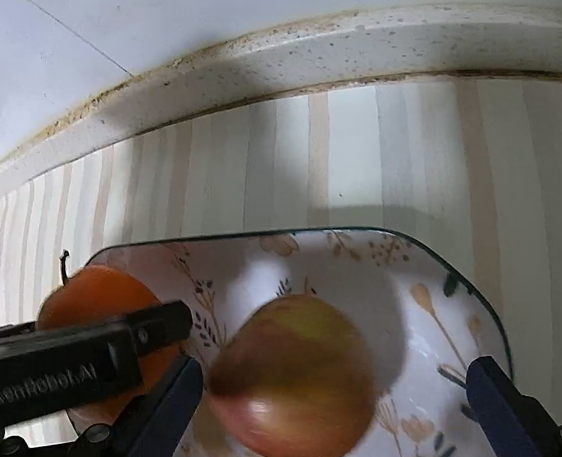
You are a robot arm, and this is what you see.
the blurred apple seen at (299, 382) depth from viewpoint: 10.1 centimeters.
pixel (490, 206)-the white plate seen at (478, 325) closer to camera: The white plate seen at (478, 325).
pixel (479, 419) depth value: 8.2 centimeters.
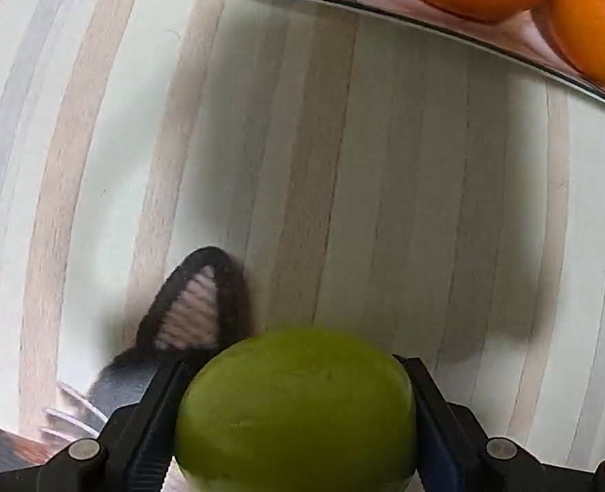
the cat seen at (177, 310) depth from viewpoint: 12.7 centimeters.
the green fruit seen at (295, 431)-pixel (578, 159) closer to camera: The green fruit seen at (295, 431).
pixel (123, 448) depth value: 7.4 centimeters.
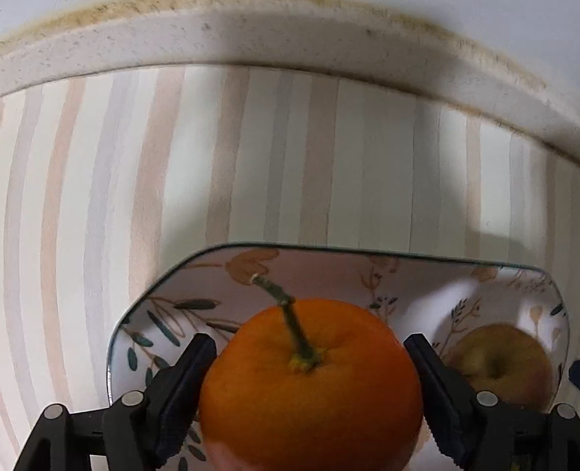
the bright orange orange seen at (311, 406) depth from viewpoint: 6.4 centimeters.
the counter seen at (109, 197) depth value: 13.3 centimeters.
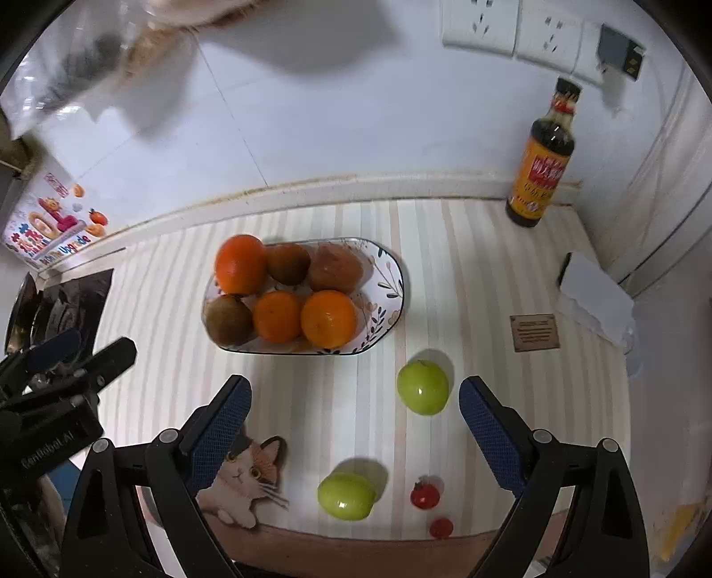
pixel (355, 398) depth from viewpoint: 30.7 centimeters.
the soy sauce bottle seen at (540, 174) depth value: 27.0 centimeters.
